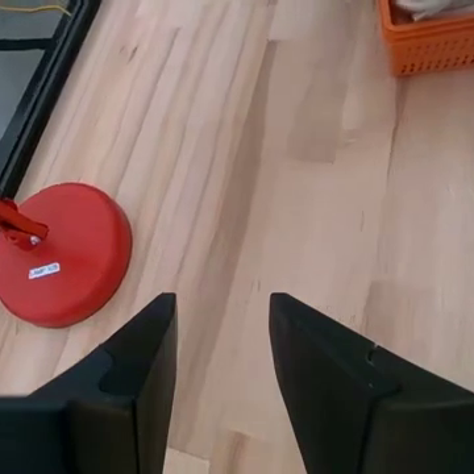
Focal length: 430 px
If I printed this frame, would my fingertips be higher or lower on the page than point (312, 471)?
higher

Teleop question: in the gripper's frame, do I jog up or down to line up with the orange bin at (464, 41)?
up

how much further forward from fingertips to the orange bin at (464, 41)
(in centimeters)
29.5 cm

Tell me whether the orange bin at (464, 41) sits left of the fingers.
nope

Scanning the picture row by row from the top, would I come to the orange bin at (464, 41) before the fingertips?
yep

